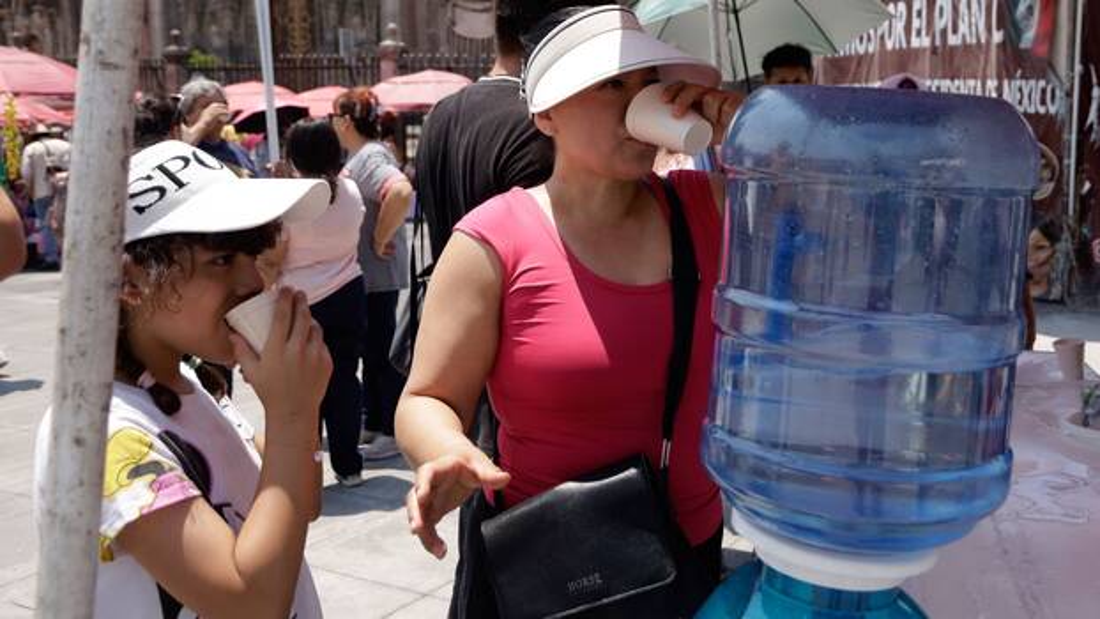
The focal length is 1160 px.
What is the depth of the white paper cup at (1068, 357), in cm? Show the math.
Edge pixels: (1071, 338), (1071, 380)
Real size ≈ 13.7 cm
Apparent size = 380 - 338 = 42 px
Depth = focal length · real size / apparent size = 1160 · 13.7 / 42 = 378.4 cm
